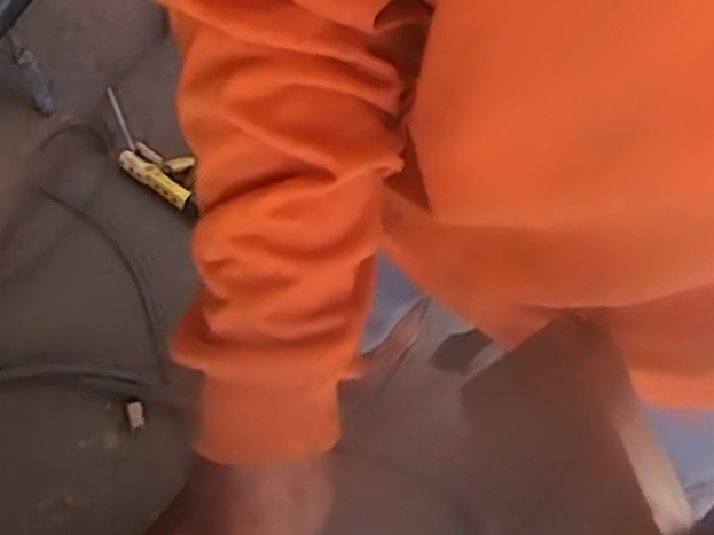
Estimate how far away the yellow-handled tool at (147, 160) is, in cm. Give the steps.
Edge pixels: (107, 88), (194, 207)
Physical size across the line of sight ≈ 21.4 cm
Size in pixels = √((194 - 107)² + (207 - 88)²) = 147 px
Focal length ≈ 860 px
Distance = focal length · physical size / size in pixels = 860 · 21.4 / 147 = 125.2 cm
